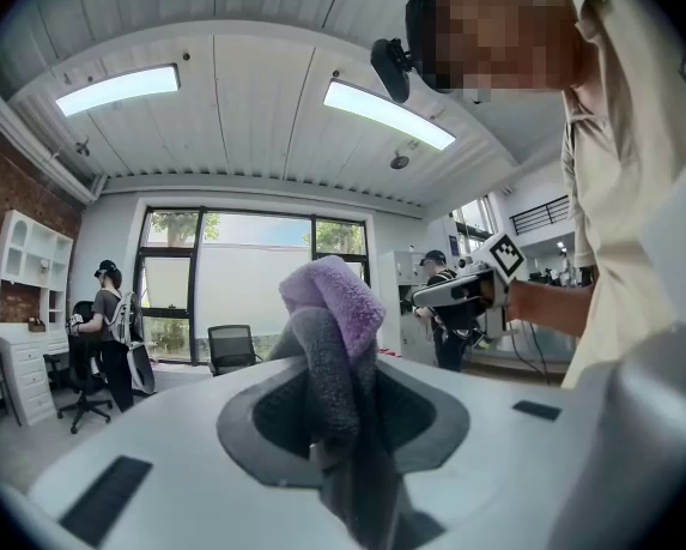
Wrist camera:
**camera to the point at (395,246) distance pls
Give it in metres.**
About 3.07 metres.

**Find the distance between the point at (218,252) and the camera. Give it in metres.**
Estimated at 2.23 metres.

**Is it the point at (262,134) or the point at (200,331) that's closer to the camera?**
The point at (262,134) is in front.

